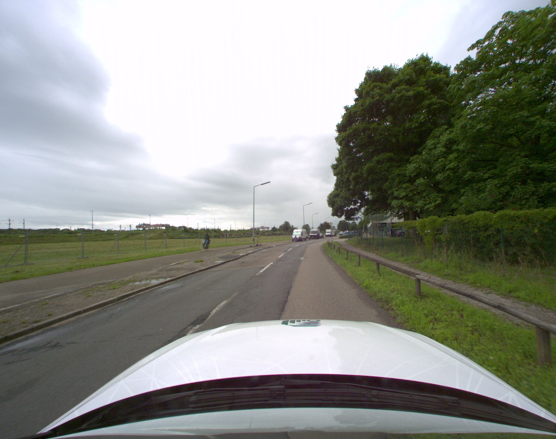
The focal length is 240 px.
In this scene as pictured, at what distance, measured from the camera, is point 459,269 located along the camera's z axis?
6882mm

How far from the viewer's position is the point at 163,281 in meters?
8.93

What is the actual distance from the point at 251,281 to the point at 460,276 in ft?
20.3

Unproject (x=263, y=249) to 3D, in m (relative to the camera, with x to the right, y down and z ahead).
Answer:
(-1.46, 3.29, 26.69)

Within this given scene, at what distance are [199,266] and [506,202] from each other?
14.2m

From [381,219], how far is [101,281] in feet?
157

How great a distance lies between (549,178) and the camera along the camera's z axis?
911 cm

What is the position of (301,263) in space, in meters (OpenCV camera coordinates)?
(1.20, 2.14, 11.57)

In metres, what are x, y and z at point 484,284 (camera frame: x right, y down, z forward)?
(5.02, 1.55, 5.32)

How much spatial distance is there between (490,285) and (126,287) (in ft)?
34.3

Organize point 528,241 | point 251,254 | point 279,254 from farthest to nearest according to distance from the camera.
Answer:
1. point 251,254
2. point 279,254
3. point 528,241

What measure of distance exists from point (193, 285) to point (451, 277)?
25.6 feet

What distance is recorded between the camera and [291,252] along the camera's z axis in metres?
19.2

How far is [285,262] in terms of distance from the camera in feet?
40.1

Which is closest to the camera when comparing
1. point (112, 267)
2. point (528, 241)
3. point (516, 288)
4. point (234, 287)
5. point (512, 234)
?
point (516, 288)

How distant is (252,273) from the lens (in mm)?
9204

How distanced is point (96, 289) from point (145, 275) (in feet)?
8.49

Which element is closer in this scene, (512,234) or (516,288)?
(516,288)

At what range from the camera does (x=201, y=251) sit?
23398mm

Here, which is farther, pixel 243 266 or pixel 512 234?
pixel 243 266

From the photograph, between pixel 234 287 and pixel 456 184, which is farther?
pixel 456 184

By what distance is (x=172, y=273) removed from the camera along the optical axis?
10796 millimetres

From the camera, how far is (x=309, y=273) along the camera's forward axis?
8520 mm
